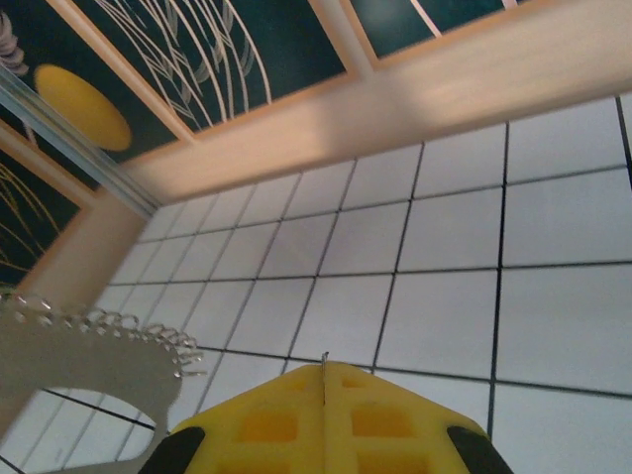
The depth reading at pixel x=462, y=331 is 324 mm.
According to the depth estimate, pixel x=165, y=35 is 526 mm from the camera.
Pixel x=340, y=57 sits 475 mm from the camera.
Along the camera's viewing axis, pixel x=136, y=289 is 678 mm out.
